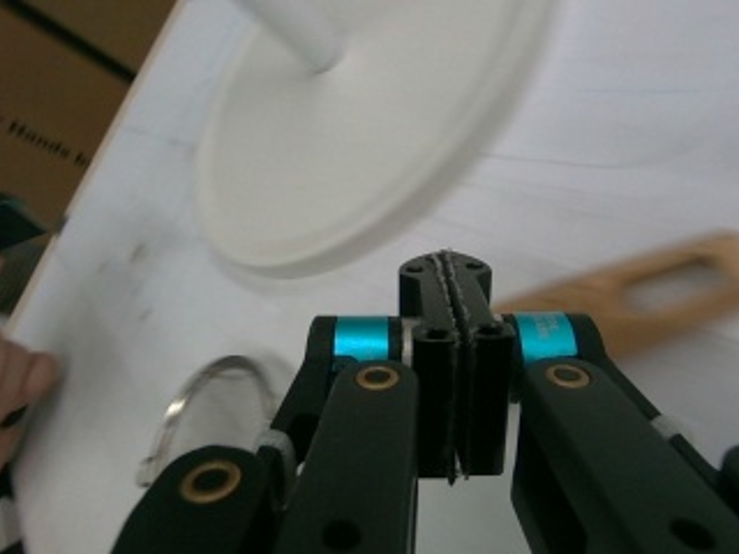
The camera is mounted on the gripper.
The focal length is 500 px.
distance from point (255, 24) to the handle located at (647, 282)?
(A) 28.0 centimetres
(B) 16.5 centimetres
A

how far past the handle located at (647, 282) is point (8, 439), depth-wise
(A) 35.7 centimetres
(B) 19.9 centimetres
B

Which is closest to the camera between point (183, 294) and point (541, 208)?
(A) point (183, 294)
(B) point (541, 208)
B

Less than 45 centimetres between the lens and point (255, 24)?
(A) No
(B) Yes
B

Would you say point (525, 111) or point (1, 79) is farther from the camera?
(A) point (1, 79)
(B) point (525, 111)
A

